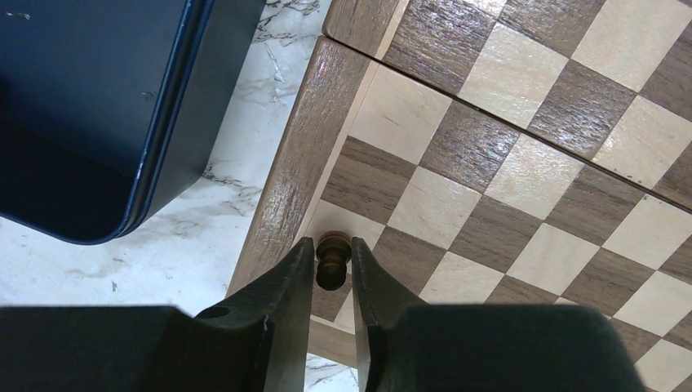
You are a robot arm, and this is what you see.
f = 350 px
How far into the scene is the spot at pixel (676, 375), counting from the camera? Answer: I'd say 0.184 metres.
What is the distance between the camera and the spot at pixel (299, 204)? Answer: Roughly 0.151 metres from the viewpoint.
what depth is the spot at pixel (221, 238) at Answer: Around 0.188 metres.
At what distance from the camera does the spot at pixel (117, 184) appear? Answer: The depth is 0.163 metres.
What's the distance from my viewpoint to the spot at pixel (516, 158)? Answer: 0.141 metres, roughly.
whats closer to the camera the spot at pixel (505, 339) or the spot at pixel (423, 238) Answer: It looks like the spot at pixel (505, 339) is nearer.
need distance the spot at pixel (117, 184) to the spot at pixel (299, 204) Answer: The distance is about 0.088 metres.
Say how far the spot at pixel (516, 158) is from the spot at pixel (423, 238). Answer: Around 0.051 metres, point to point.
